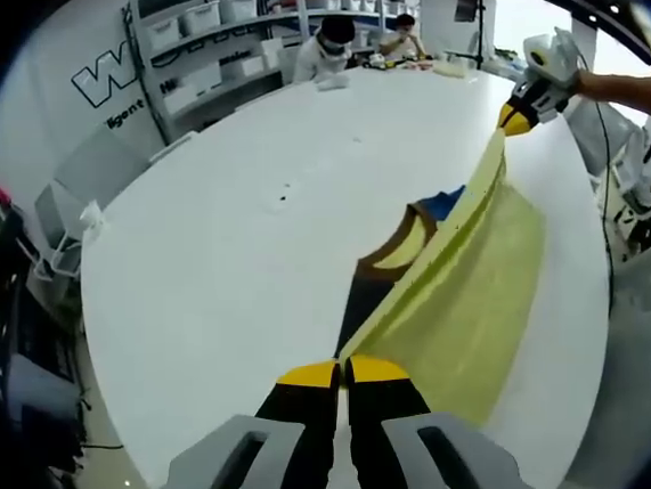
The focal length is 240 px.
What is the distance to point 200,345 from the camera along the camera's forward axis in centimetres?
25.2

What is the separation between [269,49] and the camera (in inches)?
64.17

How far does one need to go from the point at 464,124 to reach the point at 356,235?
1.651 ft

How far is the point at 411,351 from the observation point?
19.2cm

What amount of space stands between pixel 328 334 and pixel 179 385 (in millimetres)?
202

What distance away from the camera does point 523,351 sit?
186mm

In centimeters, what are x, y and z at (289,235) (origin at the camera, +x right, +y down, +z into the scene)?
(-5.2, -1.3, 34.3)

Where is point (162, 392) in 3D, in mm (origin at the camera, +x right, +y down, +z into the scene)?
(-213, 186, 212)

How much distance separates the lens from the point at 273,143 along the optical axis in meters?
0.542

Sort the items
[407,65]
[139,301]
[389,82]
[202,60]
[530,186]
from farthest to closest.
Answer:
1. [202,60]
2. [407,65]
3. [389,82]
4. [530,186]
5. [139,301]

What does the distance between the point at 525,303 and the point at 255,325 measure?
33.2cm

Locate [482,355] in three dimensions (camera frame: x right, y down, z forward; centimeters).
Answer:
(14.8, 10.6, 17.7)

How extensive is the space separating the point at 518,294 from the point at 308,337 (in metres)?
0.247

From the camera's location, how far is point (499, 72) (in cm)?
184.3

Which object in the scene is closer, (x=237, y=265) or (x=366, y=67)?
(x=237, y=265)

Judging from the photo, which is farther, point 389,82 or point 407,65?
point 407,65

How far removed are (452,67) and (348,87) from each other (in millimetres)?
906

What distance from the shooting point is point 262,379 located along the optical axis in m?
0.223

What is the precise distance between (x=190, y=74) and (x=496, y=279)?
2.319 metres

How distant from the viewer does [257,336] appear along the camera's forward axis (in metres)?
0.254

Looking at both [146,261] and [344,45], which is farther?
[344,45]

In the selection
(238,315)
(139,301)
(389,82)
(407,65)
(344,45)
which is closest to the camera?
(238,315)

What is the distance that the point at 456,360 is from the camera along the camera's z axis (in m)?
0.179
